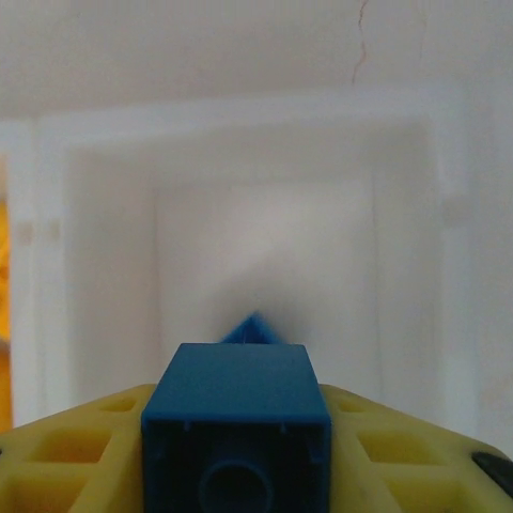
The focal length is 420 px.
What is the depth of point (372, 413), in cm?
7.9
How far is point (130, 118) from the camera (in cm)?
11.8
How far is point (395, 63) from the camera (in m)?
0.179
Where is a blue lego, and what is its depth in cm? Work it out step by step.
Pixel: (237, 422)
Edges: (141, 428), (330, 428)
Size in the image = 330 - 141 = 189 px
Physical size ≈ 3.2 cm
Distance from the camera = focal length × physical size / size in the image = 420 × 3.2 / 189 = 7.1 cm
